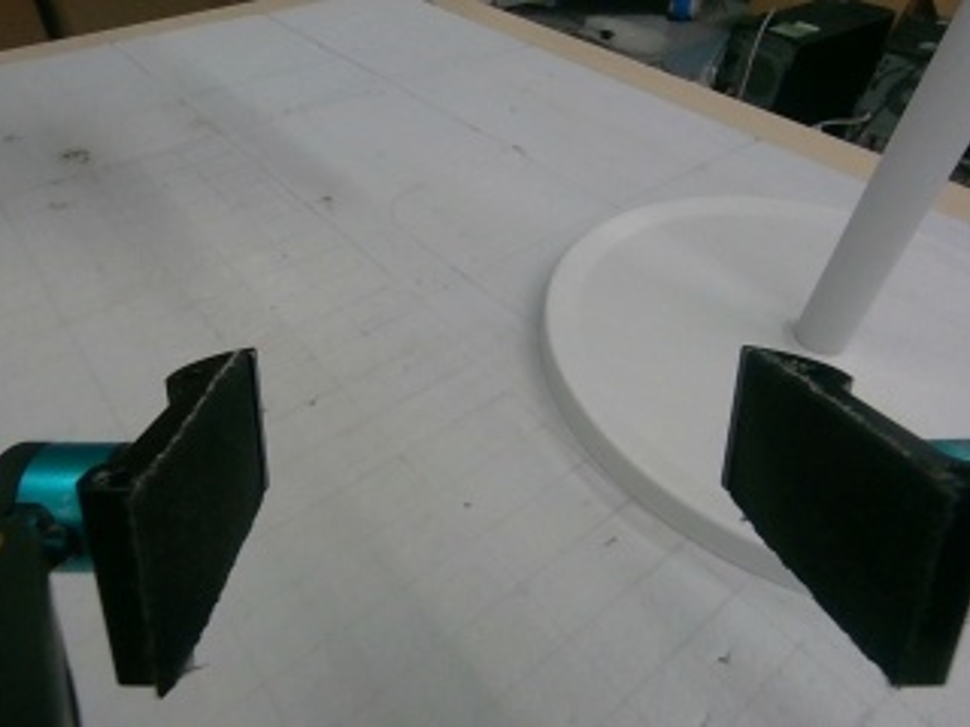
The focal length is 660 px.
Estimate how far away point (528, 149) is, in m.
0.380
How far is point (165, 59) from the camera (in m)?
0.491
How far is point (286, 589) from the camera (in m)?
0.184
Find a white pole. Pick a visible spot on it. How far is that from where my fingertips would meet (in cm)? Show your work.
Where the fingertips would meet: at (478, 413), depth ~ 11.2 cm
White pole: at (868, 249), depth ~ 21.2 cm
Forward = object depth - fingertip depth = 21.2 - 11.2 = 10.0 cm
Right of the fingertips ~ 13.5 cm
Down from the fingertips ~ -4.6 cm
Total distance = sqrt(forward**2 + right**2 + down**2) = sqrt(10.0**2 + 13.5**2 + (-4.6)**2) = 17.4 cm
